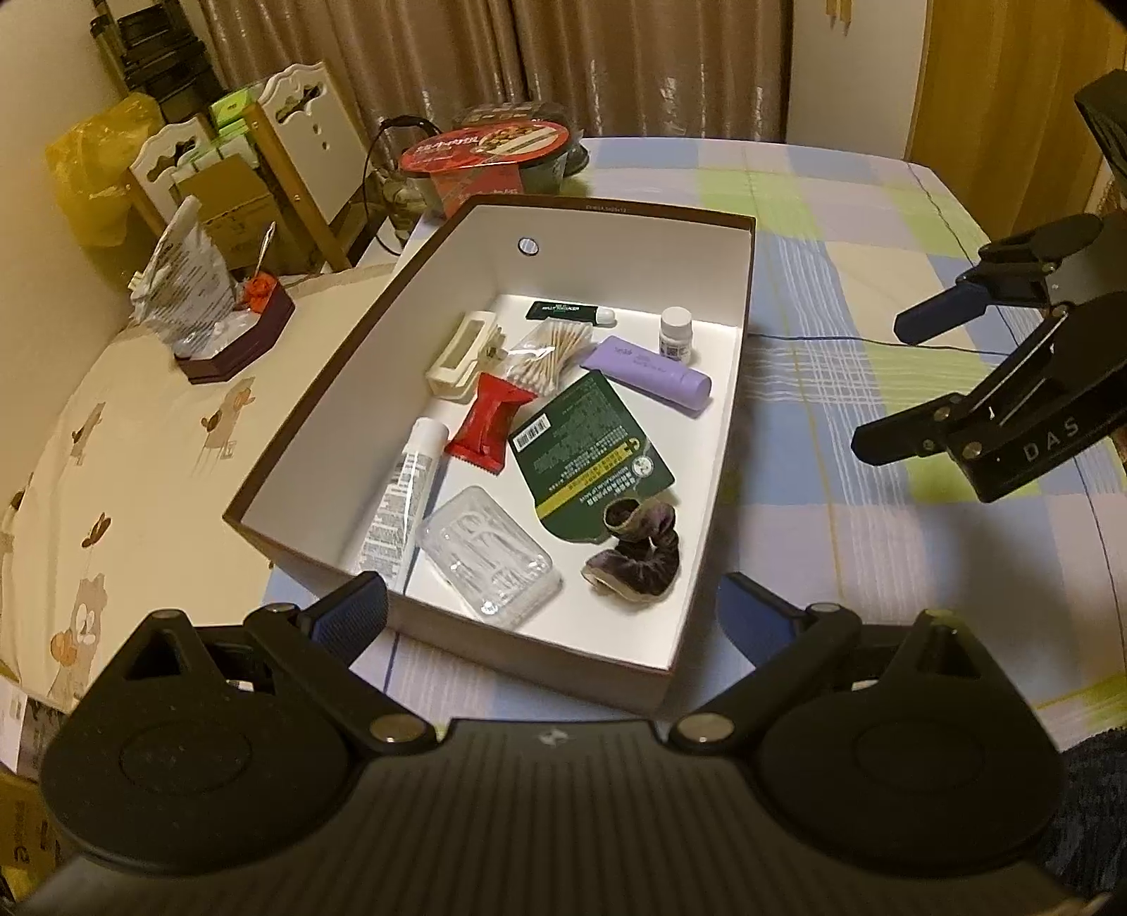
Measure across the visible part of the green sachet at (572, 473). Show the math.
True size ≈ 9.0 cm
Edges: (534, 502), (639, 425)
Size in the image = √((639 − 534)² + (502 − 425)²) = 130 px
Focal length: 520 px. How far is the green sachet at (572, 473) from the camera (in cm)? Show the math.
Depth = focal length × true size ÷ size in the image = 520 × 9.0 ÷ 130 = 36.0 cm
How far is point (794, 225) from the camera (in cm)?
53.6
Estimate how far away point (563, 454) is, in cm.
36.5
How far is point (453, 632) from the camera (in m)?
0.24
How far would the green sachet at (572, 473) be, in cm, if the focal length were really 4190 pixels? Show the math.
Depth = focal length × true size ÷ size in the image = 4190 × 9.0 ÷ 130 = 290.1 cm
